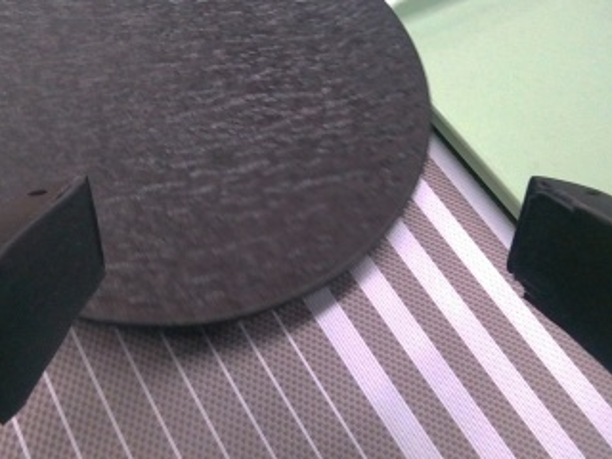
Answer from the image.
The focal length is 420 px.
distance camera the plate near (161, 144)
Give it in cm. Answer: 16.5 cm
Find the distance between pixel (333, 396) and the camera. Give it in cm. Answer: 14.3 cm
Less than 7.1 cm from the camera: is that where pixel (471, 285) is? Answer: No
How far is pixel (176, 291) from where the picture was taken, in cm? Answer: 12.9 cm
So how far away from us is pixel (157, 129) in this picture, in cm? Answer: 16.8 cm
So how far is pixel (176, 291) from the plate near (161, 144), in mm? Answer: 67 mm
